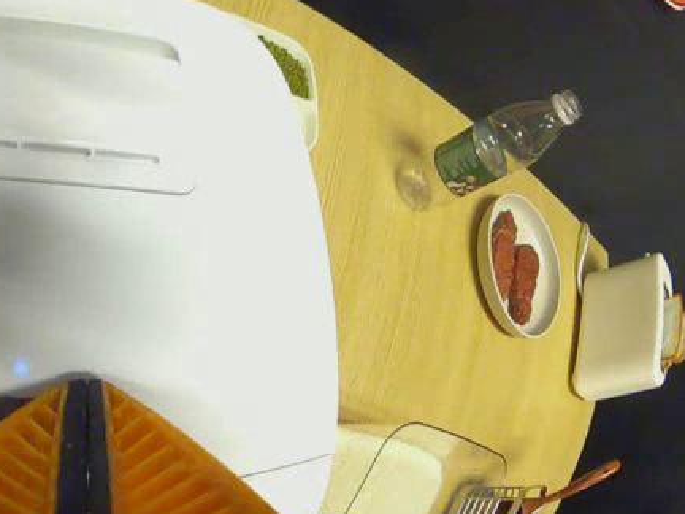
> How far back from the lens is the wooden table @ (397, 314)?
The camera is 472 mm from the wooden table @ (397, 314).
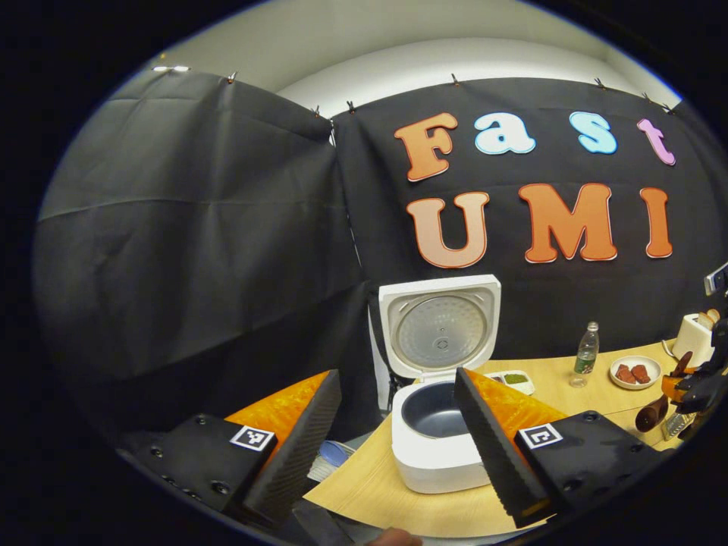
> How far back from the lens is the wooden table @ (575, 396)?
The camera is 363 mm from the wooden table @ (575, 396).
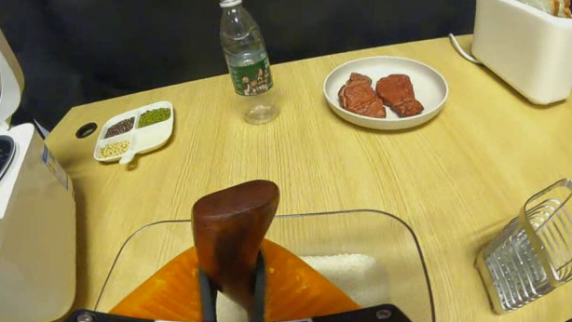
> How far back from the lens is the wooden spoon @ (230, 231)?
The camera is 96 mm from the wooden spoon @ (230, 231).
